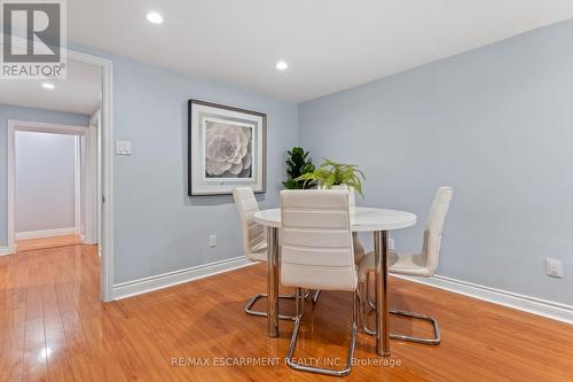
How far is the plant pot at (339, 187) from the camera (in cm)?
203.5
